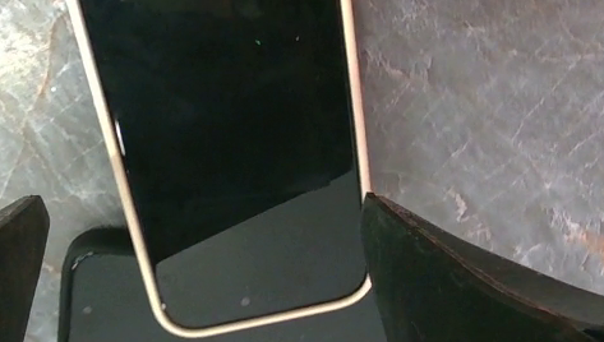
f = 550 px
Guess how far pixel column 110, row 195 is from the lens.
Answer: 18.4 centimetres
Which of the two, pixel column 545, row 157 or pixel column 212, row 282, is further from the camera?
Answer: Pixel column 545, row 157
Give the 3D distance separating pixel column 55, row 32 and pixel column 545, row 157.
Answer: 17.4 centimetres
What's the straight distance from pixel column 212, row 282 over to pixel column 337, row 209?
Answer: 4.8 centimetres
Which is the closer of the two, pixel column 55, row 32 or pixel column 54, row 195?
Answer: Pixel column 55, row 32
